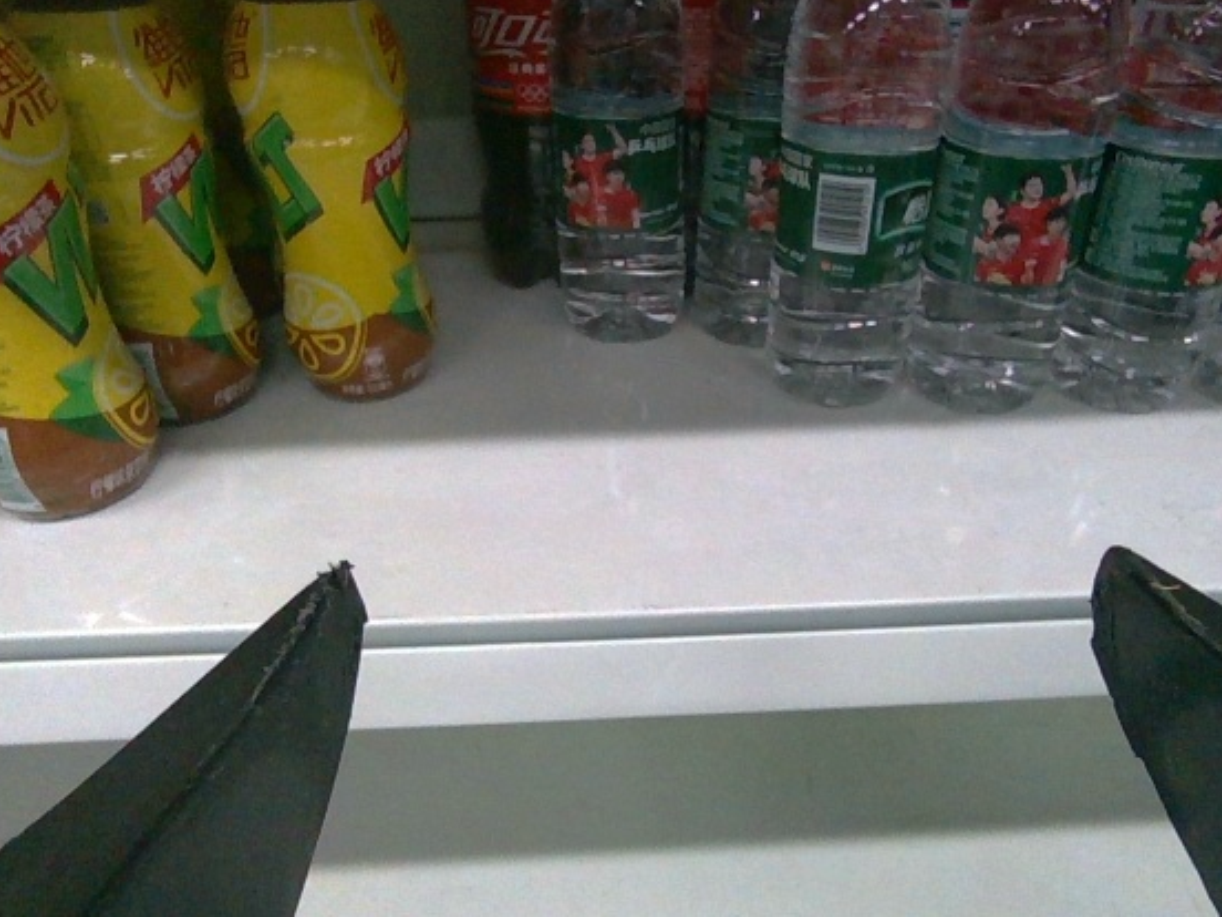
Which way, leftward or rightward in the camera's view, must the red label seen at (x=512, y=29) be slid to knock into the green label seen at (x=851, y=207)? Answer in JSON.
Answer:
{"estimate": "rightward"}
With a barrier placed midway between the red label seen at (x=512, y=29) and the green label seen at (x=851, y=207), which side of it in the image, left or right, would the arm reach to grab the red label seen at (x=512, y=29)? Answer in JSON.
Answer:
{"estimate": "left"}
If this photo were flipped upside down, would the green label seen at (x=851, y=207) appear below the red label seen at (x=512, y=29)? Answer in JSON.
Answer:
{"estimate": "no"}
